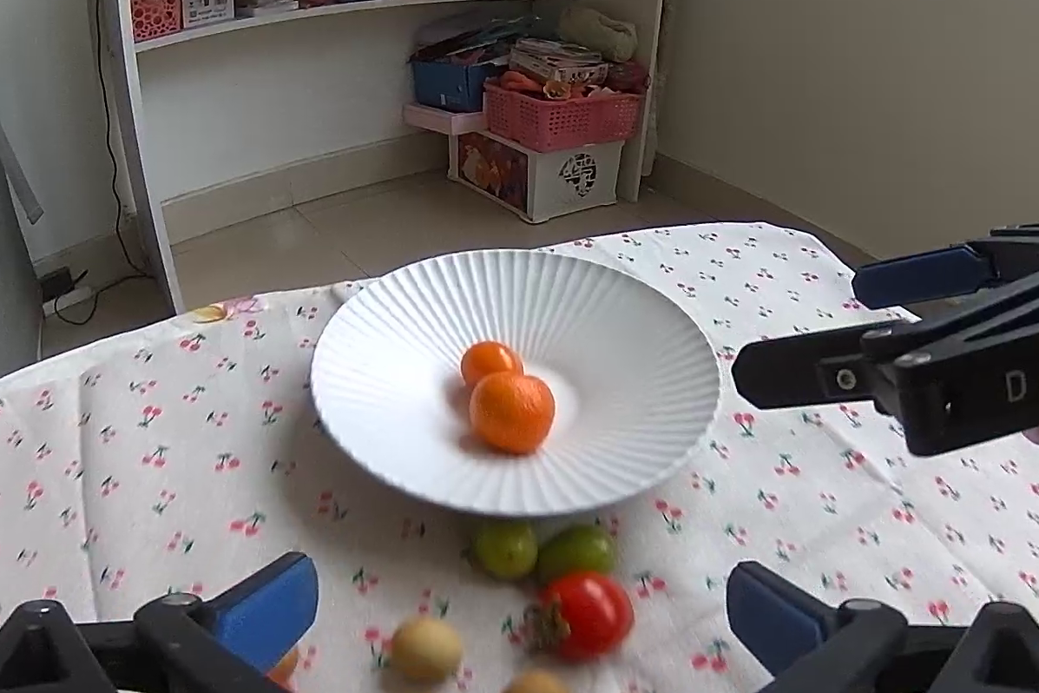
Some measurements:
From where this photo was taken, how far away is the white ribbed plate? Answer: Roughly 35.7 centimetres
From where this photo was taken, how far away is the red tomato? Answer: Roughly 23.7 centimetres
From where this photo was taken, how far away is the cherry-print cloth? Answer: Roughly 30.9 centimetres
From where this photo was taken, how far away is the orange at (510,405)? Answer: Roughly 30.7 centimetres
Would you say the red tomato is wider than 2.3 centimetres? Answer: Yes
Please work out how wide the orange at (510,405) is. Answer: Roughly 4.1 centimetres
